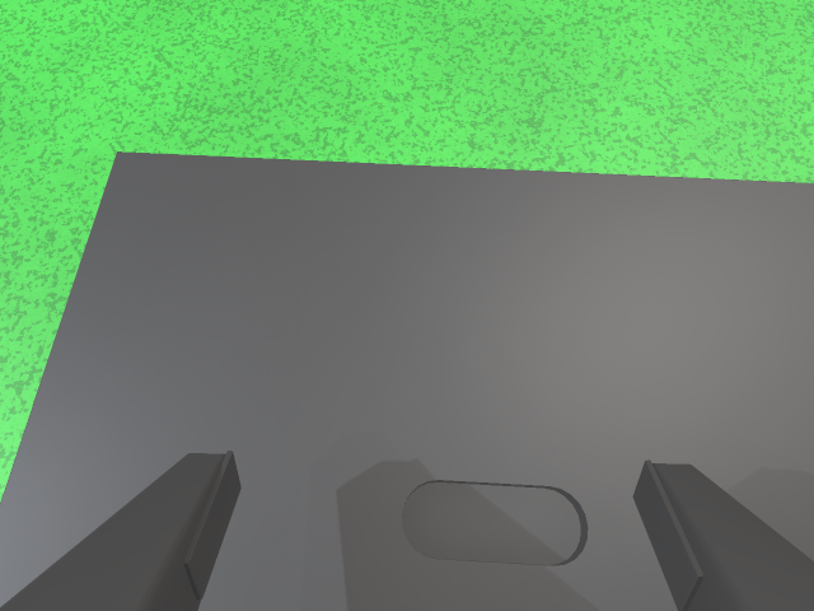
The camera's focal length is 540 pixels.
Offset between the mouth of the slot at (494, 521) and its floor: 0.5 cm
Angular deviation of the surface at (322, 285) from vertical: 90°
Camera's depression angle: 67°
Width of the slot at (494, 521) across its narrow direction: 1.5 cm
